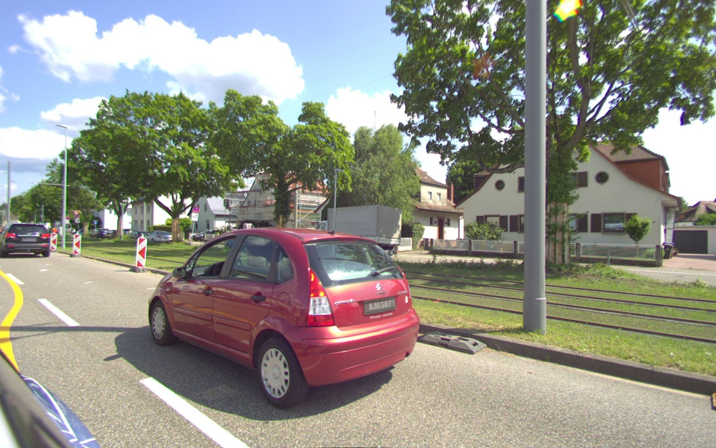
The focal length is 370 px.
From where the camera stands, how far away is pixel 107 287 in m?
9.41

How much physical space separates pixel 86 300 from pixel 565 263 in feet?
46.2

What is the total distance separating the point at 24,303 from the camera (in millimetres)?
7186

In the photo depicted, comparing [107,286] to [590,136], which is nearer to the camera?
[107,286]

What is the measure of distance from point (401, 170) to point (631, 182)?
49.2 feet

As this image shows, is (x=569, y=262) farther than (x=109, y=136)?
No

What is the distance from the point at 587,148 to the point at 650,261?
6.00m

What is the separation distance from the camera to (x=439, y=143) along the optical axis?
63.3ft

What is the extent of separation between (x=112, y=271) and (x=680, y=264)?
24.6m

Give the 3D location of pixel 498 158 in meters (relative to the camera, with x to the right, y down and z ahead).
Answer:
(6.31, -2.68, 16.03)

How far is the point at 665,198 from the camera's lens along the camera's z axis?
21958 millimetres

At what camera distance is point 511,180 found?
2790 cm

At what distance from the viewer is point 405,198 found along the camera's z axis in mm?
28846

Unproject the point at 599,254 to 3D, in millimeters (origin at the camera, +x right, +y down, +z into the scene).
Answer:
(15061, 1855, 22702)

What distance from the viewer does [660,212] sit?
869 inches

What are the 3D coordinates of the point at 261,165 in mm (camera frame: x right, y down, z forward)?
(-5541, -3400, 22708)

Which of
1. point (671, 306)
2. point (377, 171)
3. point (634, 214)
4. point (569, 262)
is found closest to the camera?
point (671, 306)

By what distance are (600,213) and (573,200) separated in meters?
13.3

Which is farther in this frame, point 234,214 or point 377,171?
point 234,214

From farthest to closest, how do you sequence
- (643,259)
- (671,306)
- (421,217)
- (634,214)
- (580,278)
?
(421,217) > (634,214) > (643,259) > (580,278) > (671,306)

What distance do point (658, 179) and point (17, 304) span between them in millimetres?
31014

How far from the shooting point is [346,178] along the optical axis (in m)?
22.4

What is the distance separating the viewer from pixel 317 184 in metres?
22.4
